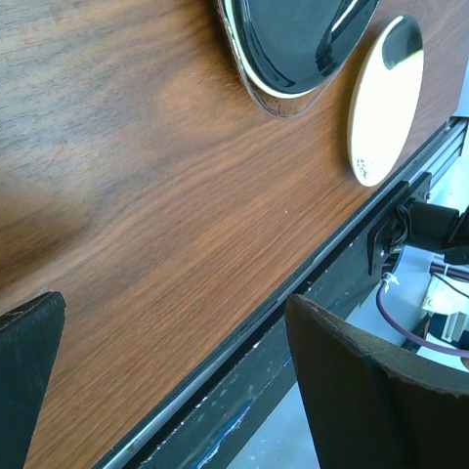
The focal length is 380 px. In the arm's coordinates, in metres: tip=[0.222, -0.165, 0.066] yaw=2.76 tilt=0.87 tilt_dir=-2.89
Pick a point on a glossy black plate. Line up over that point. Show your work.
Glossy black plate: at (296, 41)
Going straight down, the gripper lands at: (94, 255)
Offset right in the image: about 0.129 m
Offset up in the image: about 0.103 m
Image right, in the arm's axes = (cos(yaw), sin(yaw)) = (cos(2.76), sin(2.76)) = (-0.928, 0.372)
Image up, in the arm's axes = (-sin(yaw), cos(yaw)) = (-0.372, -0.928)
Move = offset right * image right + offset up * image up = 0.129 * (-0.928, 0.372) + 0.103 * (-0.372, -0.928) = (-0.158, -0.048) m
Target = tip + move = (0.222, -0.165) + (-0.158, -0.048) = (0.064, -0.213) m
Distance to move = sqrt((-0.158)^2 + (-0.048)^2) = 0.165 m
Lined up before the move (within 0.02 m)? 0.165 >= 0.02, so no
